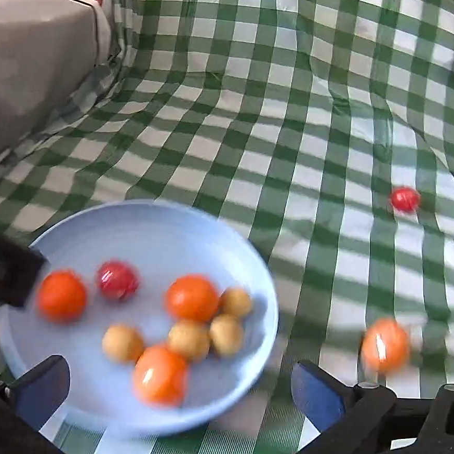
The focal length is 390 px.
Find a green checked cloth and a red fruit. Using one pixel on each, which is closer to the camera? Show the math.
Green checked cloth: at (290, 74), depth ≈ 47.5 cm
Red fruit: at (117, 278), depth ≈ 28.0 cm
Comparison: 28.0 < 47.5
Closer to the camera: red fruit
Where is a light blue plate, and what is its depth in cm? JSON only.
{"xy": [169, 240], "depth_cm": 32.7}
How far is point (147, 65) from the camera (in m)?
0.53
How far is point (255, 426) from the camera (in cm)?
23.8
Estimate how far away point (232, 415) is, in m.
0.24
